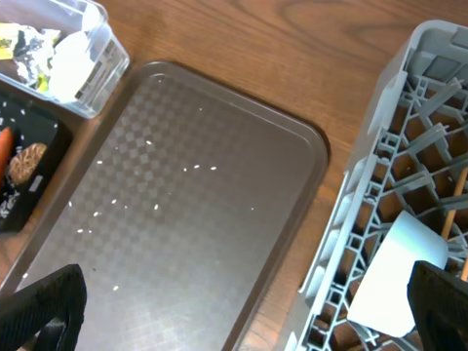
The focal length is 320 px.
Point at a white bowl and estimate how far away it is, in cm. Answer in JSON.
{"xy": [392, 273], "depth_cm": 25.4}
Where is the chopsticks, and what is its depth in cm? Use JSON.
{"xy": [461, 180], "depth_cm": 36.9}
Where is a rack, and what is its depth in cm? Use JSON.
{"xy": [397, 146], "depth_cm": 38.9}
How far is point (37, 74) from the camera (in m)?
0.453
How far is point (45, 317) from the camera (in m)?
0.069
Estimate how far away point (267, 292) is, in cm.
38.2
